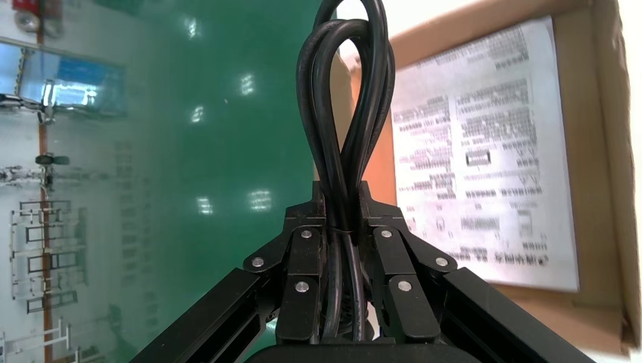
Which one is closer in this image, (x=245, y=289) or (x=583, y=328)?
(x=245, y=289)

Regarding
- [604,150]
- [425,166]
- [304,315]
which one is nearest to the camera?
[304,315]

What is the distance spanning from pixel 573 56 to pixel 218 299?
0.294 metres

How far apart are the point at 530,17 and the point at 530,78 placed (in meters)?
0.048

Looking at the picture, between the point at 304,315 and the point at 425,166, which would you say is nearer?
the point at 304,315

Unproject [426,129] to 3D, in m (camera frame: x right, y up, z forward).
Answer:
(0.103, 0.055, 0.323)

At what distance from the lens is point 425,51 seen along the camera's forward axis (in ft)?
1.029

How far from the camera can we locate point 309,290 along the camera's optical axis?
0.092 meters

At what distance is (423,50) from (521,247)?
19.6 centimetres

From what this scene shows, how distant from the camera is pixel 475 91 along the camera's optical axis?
11.48 inches

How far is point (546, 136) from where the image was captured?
255mm

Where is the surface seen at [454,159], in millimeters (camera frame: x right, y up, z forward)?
(122, 24, 303)

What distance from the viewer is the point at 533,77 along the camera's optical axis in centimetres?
26.1

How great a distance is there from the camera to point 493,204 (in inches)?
10.97

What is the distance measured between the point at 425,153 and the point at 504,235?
10.2 cm

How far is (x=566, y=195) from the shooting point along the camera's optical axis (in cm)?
24.6

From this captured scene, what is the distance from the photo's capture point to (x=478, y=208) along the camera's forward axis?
28.6 centimetres
